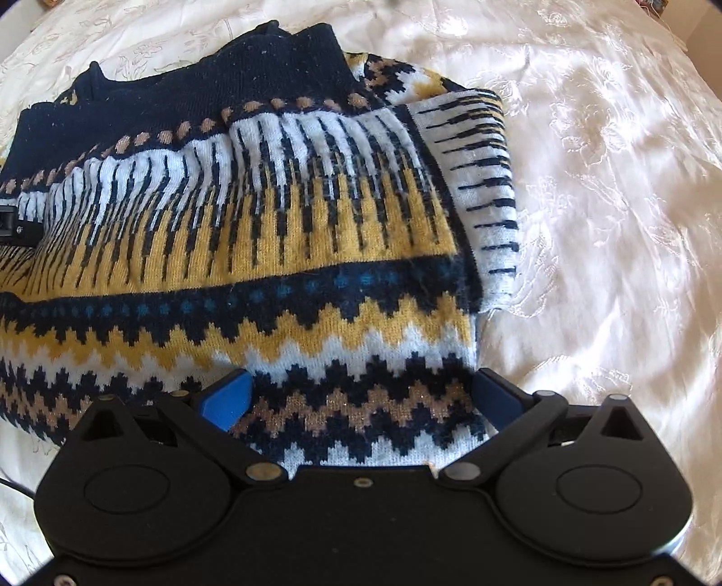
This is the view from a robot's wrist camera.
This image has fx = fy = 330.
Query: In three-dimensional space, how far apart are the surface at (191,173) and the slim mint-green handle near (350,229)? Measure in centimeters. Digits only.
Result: Not in frame
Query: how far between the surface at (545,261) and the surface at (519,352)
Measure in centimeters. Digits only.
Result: 5.4
